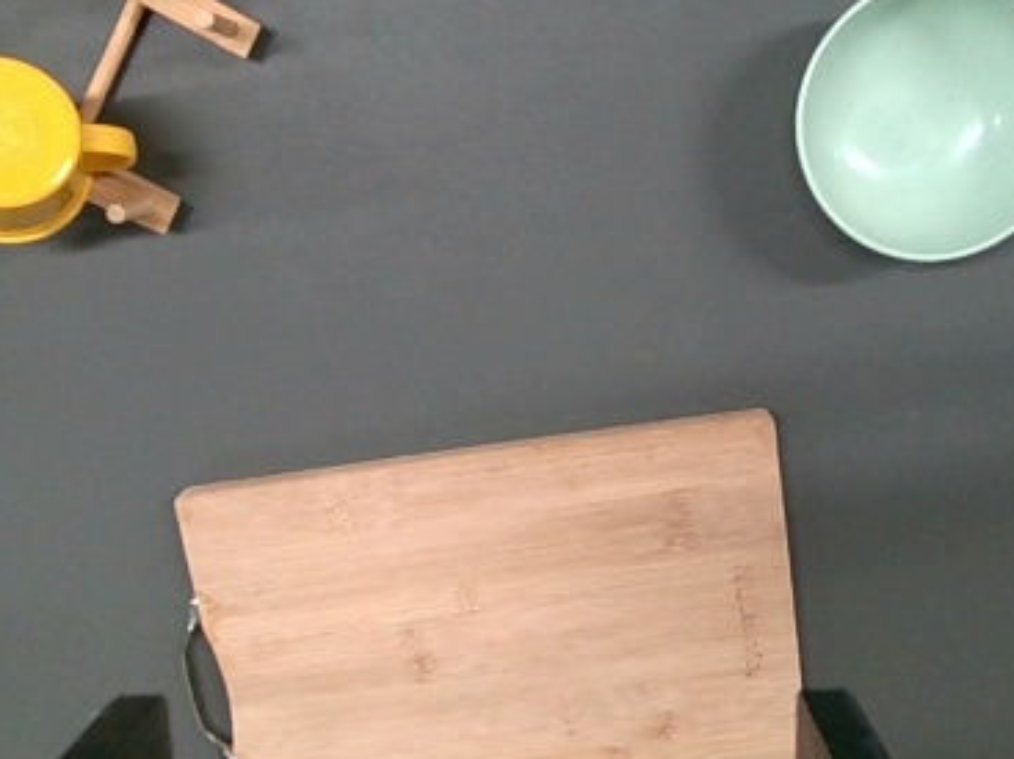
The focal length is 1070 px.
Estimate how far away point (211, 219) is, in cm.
57.2
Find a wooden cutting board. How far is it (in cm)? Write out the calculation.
Location: (512, 641)
Endpoints: (225, 681), (792, 605)
Size in the image = sqrt((792 - 225)**2 + (681 - 605)**2) = 572 px
Real size ~ 32.6 cm
Depth = focal length * real size / size in the image = 1070 * 32.6 / 572 = 61.0 cm
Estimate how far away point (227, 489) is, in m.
0.591
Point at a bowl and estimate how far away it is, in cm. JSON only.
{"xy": [938, 95], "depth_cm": 55.0}
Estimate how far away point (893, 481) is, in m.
0.602
